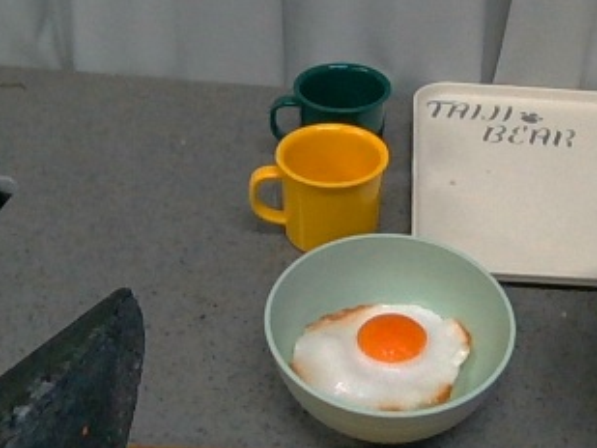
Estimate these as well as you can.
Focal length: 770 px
**hey which is further back, point x=509, y=317 or point x=12, y=223**
point x=12, y=223

**Going by depth from the camera, is point x=373, y=43 the nearer one relative to point x=588, y=348?**
no

**Depth estimate for point x=254, y=263, please.**
53.6 cm

**how far apart point x=12, y=223 and point x=509, y=317**
36.8 cm

**From point x=377, y=186, how far is point x=588, y=348?**
17.0 cm

